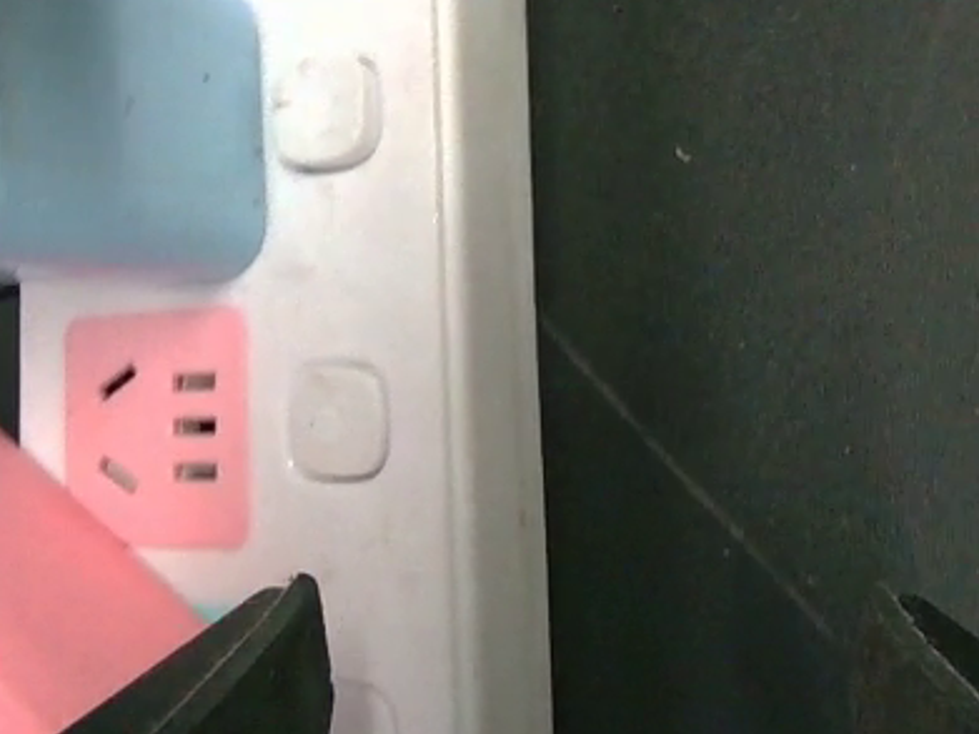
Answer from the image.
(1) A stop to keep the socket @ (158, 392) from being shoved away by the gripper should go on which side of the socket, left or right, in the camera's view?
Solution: left
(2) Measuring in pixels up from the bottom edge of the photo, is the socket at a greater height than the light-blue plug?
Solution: no
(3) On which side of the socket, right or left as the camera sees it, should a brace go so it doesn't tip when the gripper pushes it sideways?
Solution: left
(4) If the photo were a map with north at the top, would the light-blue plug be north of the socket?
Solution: yes
